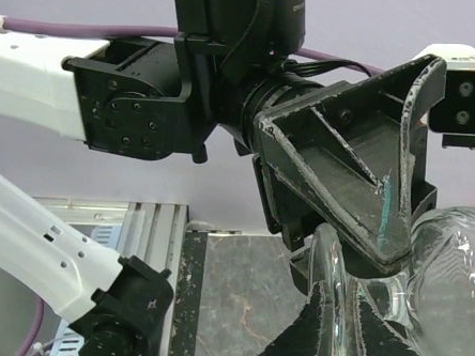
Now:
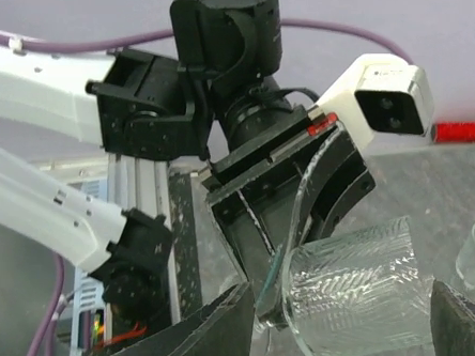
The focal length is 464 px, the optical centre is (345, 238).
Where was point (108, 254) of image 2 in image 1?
[93, 304]
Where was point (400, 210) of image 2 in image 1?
hidden
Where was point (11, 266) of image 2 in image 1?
out of view
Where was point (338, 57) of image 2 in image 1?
hidden
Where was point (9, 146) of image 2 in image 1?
[34, 179]
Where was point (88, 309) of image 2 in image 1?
out of view
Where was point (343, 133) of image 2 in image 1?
moved
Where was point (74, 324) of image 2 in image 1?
out of view
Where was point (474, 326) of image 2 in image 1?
on the gripper
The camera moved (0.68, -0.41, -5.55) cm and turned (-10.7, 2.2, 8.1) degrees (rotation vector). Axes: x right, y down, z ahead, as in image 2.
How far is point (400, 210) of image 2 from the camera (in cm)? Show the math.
Match in image 1: hidden, so can't triangulate
Depth ≈ 77.3 cm
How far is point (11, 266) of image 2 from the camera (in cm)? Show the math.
Match in image 1: out of view, so can't triangulate
Depth ≈ 61.3 cm
